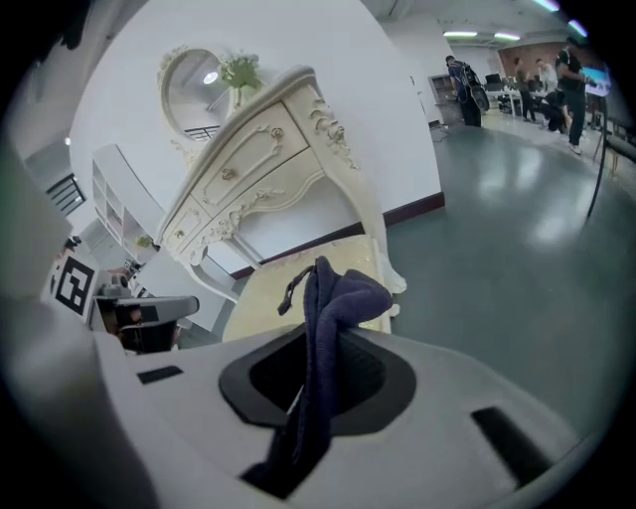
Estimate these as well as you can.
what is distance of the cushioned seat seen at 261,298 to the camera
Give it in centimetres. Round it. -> About 30 cm.
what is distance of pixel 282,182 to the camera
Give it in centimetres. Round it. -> About 34 cm.
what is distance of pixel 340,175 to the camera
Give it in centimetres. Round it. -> About 32 cm.
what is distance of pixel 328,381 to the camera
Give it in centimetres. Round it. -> About 8 cm.
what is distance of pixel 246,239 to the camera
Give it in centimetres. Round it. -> About 109 cm.
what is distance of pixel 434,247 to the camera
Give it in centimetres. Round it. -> About 64 cm.
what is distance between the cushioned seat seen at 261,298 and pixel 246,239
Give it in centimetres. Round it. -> About 92 cm.
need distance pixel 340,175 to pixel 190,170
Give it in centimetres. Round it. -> About 42 cm.
